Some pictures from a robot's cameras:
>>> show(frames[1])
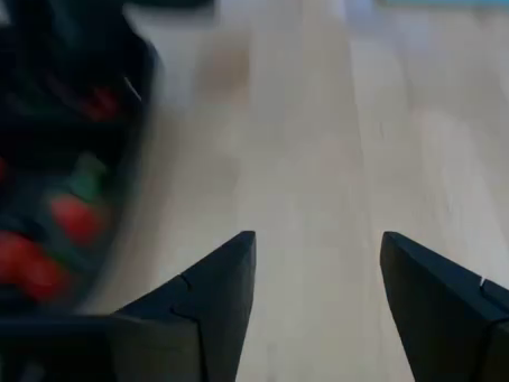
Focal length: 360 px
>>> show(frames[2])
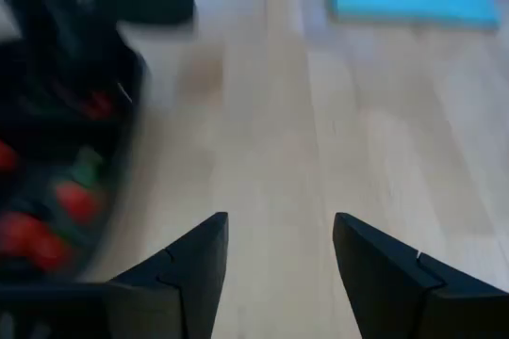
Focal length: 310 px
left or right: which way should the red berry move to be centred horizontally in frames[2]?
right

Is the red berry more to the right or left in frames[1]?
left

